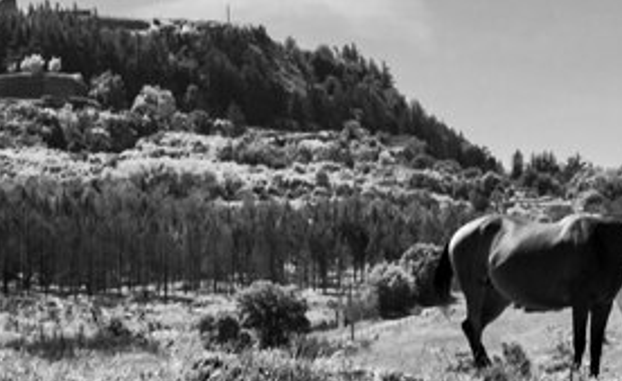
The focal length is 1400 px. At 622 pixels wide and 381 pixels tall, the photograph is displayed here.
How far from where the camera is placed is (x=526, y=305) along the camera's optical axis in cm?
1936

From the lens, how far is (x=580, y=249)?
18.7 m

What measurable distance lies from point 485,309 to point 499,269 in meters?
1.10

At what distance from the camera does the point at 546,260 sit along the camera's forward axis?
1885 cm

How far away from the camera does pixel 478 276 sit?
19.9 meters

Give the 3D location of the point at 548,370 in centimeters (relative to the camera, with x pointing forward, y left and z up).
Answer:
(1953, -331, -251)

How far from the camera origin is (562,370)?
19.4 meters

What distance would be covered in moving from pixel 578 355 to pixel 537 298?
3.02ft

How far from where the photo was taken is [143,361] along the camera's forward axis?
20004 millimetres

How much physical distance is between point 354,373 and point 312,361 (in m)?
0.73

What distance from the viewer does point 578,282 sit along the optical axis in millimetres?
18703

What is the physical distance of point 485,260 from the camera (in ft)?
65.1

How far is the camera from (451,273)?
20581 millimetres

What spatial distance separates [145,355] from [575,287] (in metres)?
6.71

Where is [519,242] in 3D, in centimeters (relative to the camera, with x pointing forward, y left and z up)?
(1920, -286, -71)

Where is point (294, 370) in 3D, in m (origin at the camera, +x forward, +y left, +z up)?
(17.04, 0.20, -2.19)
